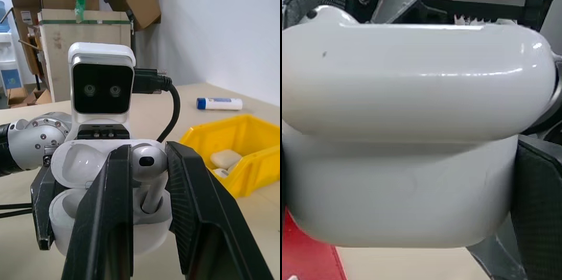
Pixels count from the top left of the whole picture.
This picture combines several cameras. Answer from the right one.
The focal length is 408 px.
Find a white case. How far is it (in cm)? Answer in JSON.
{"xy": [400, 130], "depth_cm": 7.7}
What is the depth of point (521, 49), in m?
0.075
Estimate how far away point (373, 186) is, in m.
0.084
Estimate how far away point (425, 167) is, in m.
0.082
